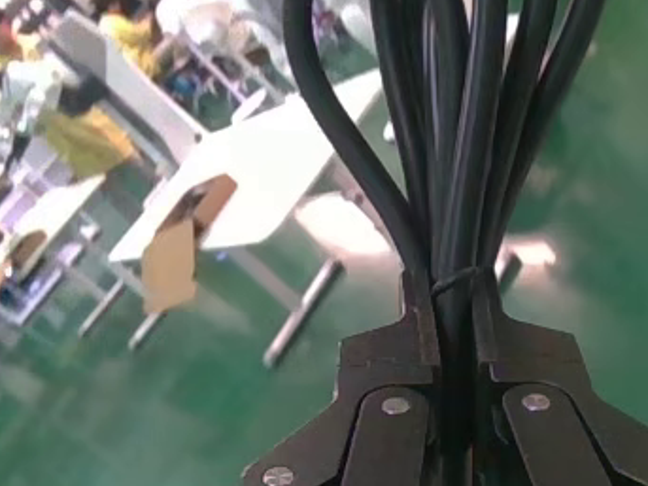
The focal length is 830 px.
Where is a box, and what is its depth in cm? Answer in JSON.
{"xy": [174, 244], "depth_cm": 206.7}
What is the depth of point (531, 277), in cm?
218.9
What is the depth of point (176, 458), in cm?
278.3
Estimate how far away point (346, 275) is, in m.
2.872
